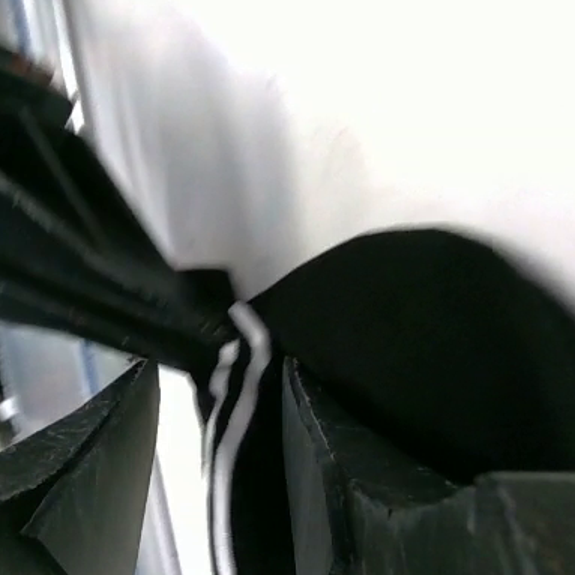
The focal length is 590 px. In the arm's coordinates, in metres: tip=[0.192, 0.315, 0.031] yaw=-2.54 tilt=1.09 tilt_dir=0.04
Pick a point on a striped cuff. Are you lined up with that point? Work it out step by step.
Striped cuff: pixel (231, 442)
Spot straight below the gripper: (225, 373)
Offset right in the image ≈ 0.010 m
Offset up in the image ≈ -0.014 m
Image right, in the arm's axes = (cos(yaw), sin(yaw)) = (cos(-2.54), sin(-2.54)) = (-0.824, -0.566)
Image up, in the arm's axes = (-sin(yaw), cos(yaw)) = (0.566, -0.824)
Move = offset right · image right + offset up · image up = 0.010 · (-0.824, -0.566) + (-0.014) · (0.566, -0.824) = (-0.016, 0.006) m
Goal = tip + move = (0.192, 0.315) + (-0.016, 0.006) = (0.176, 0.321) m
Distance to move = √((-0.016)² + 0.006²) = 0.017 m
Lined up (within 0.02 m)? 0.017 < 0.02, so yes
